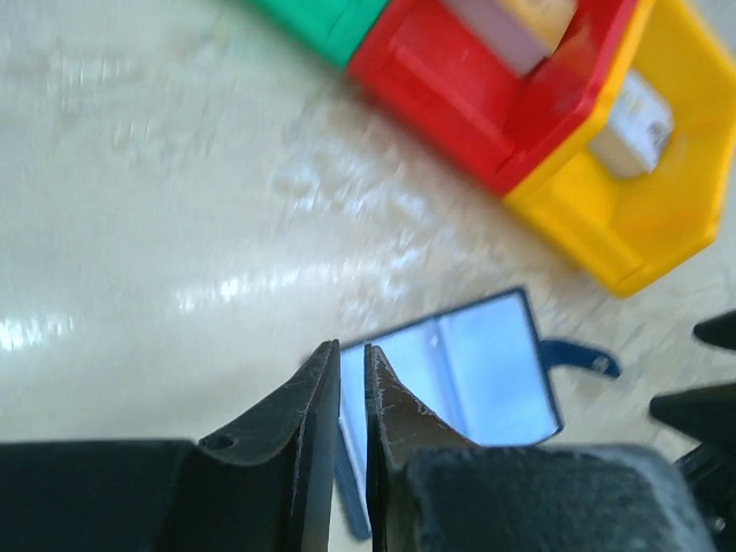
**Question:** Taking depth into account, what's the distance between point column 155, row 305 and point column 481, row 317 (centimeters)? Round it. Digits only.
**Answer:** 18

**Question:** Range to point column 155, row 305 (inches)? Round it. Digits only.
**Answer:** 9

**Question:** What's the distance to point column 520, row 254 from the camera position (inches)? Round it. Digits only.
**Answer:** 12

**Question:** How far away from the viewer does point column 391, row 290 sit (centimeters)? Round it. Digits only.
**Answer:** 27

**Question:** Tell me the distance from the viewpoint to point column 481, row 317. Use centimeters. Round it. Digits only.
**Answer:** 28

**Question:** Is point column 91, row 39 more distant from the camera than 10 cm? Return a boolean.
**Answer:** true

